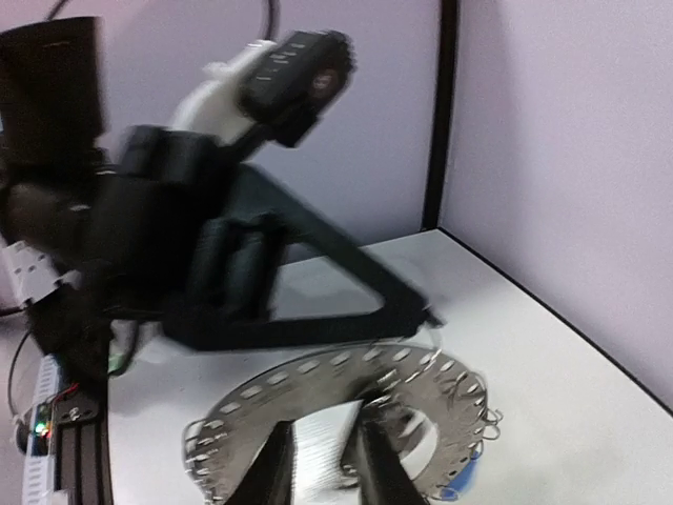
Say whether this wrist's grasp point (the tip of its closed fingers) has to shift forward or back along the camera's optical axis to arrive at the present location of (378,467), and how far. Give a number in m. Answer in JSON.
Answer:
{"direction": "back", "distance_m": 0.025}

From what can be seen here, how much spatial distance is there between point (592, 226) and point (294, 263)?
541mm

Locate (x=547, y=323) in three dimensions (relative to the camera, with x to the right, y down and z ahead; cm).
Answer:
(37.3, 11.9, 52.4)

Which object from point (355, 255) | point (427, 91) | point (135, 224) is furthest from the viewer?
point (427, 91)

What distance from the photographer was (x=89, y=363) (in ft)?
1.308

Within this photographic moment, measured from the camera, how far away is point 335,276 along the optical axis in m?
0.659

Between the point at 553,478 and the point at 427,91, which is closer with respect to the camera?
the point at 553,478

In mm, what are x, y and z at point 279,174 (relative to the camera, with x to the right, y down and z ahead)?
(-88, -146, 651)

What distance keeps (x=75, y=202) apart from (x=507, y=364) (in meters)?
0.525

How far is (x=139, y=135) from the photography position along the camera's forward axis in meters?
0.097

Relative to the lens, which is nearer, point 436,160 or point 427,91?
point 427,91

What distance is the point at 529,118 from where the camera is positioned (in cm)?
53.9

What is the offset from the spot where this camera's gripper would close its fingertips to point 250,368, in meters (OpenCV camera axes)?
(-0.104, 0.105, 0.373)

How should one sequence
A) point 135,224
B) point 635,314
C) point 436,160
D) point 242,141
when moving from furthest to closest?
point 436,160
point 635,314
point 242,141
point 135,224

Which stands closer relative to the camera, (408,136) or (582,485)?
(582,485)

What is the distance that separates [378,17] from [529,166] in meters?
0.400

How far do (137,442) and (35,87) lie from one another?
40.0 centimetres

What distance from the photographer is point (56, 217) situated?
0.123m

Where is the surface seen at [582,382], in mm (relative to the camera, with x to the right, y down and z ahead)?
(370, 187, 409)

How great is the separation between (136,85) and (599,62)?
71.7 centimetres

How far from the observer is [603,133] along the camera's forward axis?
413mm

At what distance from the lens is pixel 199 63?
1.642ft

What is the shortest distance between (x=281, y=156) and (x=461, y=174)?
15.53 inches

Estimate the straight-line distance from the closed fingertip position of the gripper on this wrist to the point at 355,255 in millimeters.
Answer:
57

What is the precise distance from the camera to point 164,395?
0.418 m

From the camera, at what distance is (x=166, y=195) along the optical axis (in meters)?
0.102

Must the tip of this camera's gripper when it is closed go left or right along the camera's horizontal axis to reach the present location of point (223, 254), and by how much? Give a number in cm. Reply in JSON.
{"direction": "left", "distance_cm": 3.5}
